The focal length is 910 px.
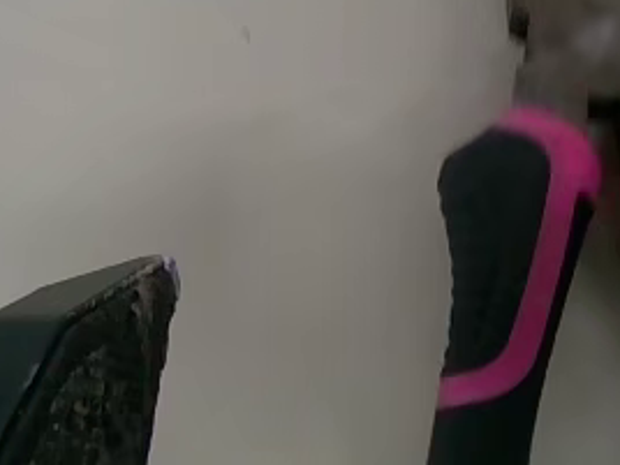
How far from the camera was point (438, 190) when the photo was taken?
5.77 inches

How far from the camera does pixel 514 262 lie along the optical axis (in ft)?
0.403

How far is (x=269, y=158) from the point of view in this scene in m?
0.148

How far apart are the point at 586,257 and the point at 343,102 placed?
0.155 ft

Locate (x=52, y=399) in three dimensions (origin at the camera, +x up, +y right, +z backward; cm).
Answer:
(-1.2, -1.9, -7.0)

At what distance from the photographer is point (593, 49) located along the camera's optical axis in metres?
0.138

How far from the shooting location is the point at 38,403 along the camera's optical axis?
0.224 ft

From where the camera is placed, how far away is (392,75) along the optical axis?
153 millimetres

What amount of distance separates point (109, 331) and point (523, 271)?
0.061 meters

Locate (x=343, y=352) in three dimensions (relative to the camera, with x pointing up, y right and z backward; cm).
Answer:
(-1.8, 0.5, -13.8)

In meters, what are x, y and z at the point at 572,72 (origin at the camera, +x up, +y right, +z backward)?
(0.025, 0.041, -0.137)

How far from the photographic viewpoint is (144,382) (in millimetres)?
94

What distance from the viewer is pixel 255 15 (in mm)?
157

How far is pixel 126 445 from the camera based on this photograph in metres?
0.087
